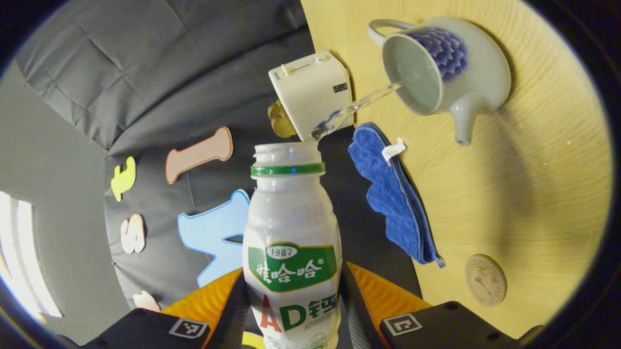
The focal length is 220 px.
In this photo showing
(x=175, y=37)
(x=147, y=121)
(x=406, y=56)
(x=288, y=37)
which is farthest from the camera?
(x=147, y=121)

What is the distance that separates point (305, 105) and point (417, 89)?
0.353 meters

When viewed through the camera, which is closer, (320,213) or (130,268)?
(320,213)

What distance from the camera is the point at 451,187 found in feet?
0.793

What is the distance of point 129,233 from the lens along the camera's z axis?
689mm

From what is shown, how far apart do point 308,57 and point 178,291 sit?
94.0cm

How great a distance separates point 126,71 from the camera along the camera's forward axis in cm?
46.1

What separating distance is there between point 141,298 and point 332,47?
1288 mm

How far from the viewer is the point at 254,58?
2.210 feet

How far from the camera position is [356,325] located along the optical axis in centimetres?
7.7

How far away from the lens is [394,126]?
34.8 centimetres

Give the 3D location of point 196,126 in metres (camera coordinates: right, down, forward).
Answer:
(-0.454, -0.223, 0.753)

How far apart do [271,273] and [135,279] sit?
106.5 centimetres

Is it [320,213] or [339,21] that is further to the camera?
[339,21]

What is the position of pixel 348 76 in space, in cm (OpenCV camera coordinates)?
(8.3, -23.3, 40.2)

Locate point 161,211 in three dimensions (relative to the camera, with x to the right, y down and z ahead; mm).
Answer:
(-578, 166, 674)

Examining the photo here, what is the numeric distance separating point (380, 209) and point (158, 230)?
0.790 metres

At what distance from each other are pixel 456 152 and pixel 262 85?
714mm

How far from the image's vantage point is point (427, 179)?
30.3 cm

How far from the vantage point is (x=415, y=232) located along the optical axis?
0.341 meters

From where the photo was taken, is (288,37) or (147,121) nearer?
(288,37)

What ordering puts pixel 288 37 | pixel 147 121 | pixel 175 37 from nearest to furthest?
pixel 175 37, pixel 288 37, pixel 147 121

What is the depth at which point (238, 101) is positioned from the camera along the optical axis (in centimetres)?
73.4
